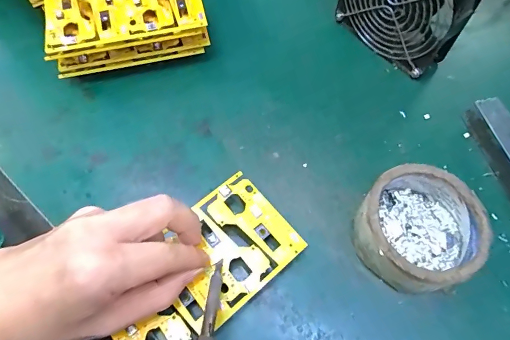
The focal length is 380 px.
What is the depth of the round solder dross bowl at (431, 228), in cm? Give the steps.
Edge pixels: (352, 233), (492, 233)
True size ≈ 10.5 cm
Size in the image = 492 - 352 = 140 px
Depth = focal length * true size / size in the image = 380 * 10.5 / 140 = 28.5 cm
